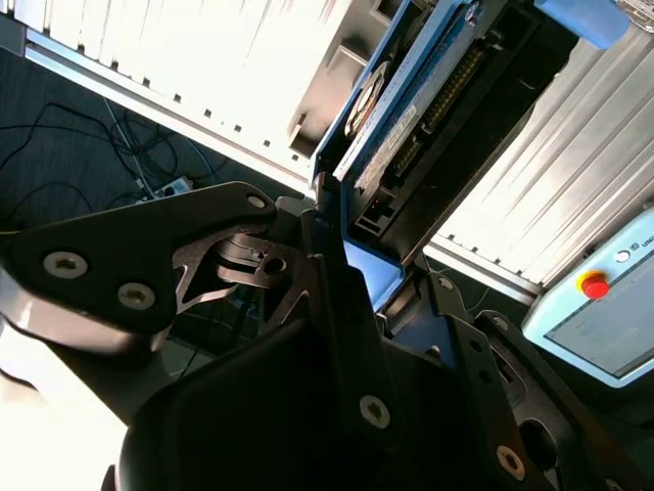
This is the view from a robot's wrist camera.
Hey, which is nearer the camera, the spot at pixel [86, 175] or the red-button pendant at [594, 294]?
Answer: The red-button pendant at [594, 294]
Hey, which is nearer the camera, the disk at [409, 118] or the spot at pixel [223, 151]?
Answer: The disk at [409, 118]
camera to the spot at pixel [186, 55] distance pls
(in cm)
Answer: 46.0 cm
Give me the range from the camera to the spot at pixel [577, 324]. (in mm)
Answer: 581 mm
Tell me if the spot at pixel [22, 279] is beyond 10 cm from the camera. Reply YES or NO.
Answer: NO
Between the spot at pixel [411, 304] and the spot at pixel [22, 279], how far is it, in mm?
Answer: 102 mm
